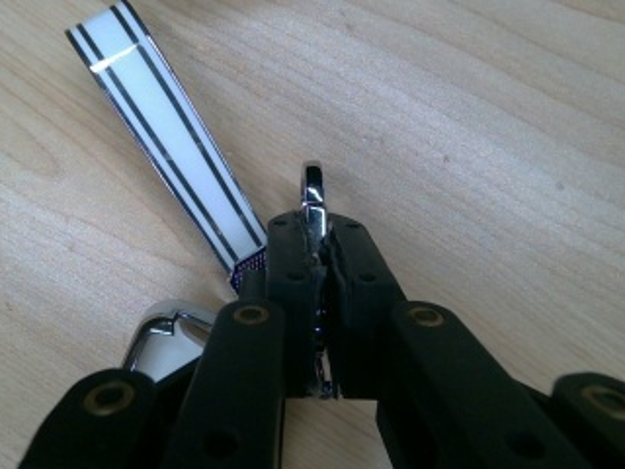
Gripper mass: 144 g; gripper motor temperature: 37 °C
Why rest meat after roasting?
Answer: Resting helps the meat keep its juices when it is cut.
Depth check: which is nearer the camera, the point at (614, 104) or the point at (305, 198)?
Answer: the point at (305, 198)
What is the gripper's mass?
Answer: The gripper's mass is 144 g.
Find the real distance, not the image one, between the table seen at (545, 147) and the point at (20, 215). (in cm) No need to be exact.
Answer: 15 cm
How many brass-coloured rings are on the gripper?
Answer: Four rings.
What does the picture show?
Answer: A black gripper holds a shiny silver metal piece above a light wooden surface, with a pale strip-like object beside it.
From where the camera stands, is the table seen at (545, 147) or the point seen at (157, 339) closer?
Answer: the point seen at (157, 339)
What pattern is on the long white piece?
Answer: It has dark stripes running along its length.
